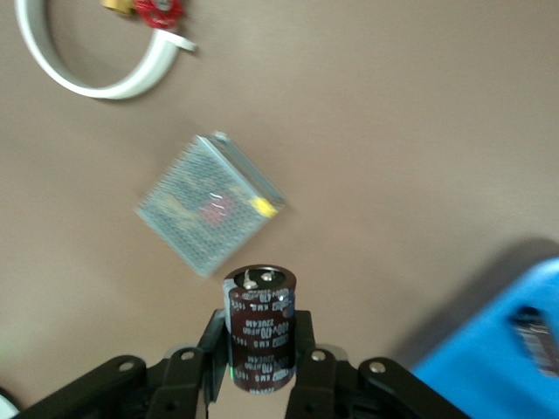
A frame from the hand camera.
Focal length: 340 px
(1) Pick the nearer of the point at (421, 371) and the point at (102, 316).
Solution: The point at (421, 371)
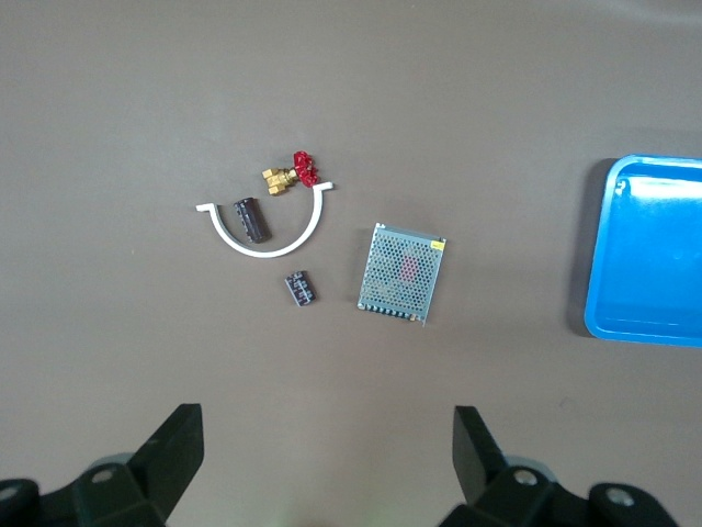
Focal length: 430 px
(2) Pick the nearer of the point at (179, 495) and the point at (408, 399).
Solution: The point at (179, 495)
